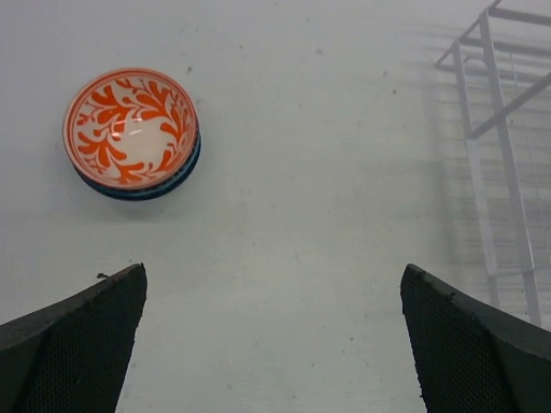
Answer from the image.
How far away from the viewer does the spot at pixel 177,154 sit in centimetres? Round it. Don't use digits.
Forty centimetres
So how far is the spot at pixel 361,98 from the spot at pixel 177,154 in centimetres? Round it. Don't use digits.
Twenty-five centimetres
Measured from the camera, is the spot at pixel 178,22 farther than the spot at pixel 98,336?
Yes
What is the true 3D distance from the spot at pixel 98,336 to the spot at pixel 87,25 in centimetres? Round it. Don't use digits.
Forty-seven centimetres
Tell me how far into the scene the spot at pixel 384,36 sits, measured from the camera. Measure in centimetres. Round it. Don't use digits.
Fifty-six centimetres
